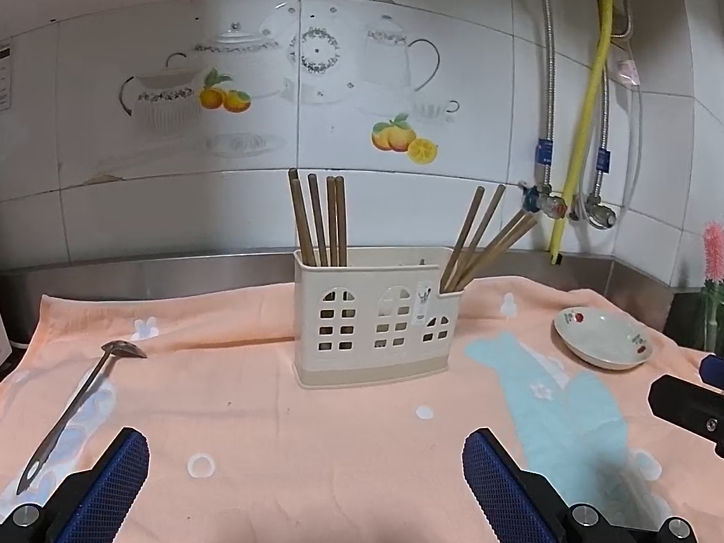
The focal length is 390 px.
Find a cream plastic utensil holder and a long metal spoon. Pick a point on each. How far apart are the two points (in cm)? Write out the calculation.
Cream plastic utensil holder: at (373, 319), depth ~ 40.6 cm
Long metal spoon: at (116, 348), depth ~ 43.5 cm
Difference across the image ~ 30.2 cm
Depth difference = 43.5 - 40.6 = 2.9 cm
Distance = sqrt(difference across the image**2 + depth difference**2) = sqrt(30.2**2 + 2.9**2) = 30.3 cm
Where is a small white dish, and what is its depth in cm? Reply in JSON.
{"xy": [603, 339], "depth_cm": 51.2}
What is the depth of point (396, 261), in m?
0.445
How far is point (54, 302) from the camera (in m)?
0.464
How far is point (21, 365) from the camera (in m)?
0.436
